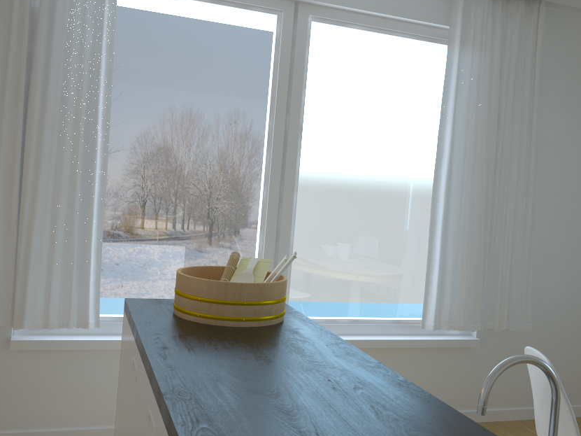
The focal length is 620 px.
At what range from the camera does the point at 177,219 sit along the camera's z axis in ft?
11.1

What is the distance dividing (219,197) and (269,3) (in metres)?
1.13

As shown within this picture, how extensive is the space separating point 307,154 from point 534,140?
1.49 metres

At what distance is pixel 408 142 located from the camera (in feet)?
12.6

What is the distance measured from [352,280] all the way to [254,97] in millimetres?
1242

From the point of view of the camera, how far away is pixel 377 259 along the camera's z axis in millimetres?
3818

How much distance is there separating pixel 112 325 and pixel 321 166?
57.9 inches

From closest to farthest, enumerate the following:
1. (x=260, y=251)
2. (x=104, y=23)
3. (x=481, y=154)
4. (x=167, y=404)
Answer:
1. (x=167, y=404)
2. (x=104, y=23)
3. (x=260, y=251)
4. (x=481, y=154)

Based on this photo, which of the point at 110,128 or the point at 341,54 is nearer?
the point at 110,128

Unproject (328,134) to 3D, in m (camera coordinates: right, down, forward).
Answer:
(0.22, -0.50, 3.65)

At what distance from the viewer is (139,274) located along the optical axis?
335cm

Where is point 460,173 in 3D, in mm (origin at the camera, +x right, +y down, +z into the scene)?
(1030, -272, 3752)

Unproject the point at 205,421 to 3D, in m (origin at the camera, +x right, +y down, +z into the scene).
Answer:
(-0.16, 0.37, 1.15)

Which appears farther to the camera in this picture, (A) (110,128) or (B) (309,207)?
(B) (309,207)

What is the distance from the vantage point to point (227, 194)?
11.4 ft

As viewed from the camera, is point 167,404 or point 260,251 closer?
point 167,404

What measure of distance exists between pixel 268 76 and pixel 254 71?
0.09 metres

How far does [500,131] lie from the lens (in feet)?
12.6

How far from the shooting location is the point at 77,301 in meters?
3.10

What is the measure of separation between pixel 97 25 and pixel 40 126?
0.58 metres

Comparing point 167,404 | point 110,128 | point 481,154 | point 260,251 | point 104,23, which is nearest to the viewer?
point 167,404

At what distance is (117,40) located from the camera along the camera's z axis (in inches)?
127

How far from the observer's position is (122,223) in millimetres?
3302
